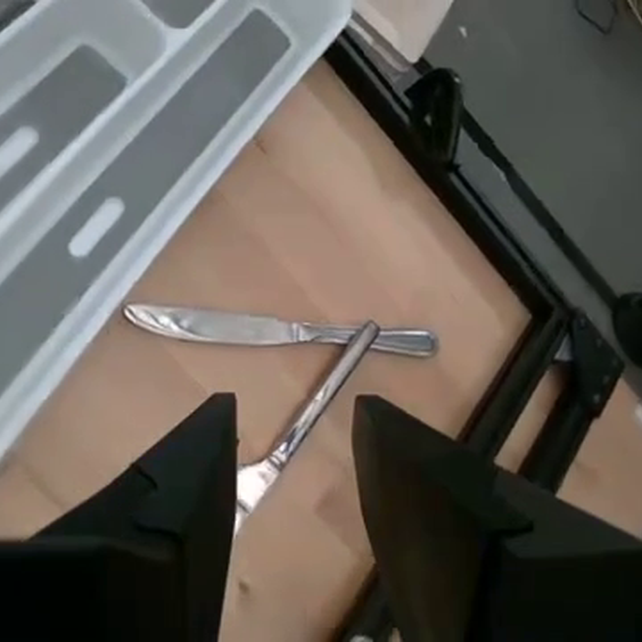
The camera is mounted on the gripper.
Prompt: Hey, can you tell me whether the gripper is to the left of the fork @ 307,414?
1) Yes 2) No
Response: 1

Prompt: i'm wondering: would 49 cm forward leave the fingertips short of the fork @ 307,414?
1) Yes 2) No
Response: 2

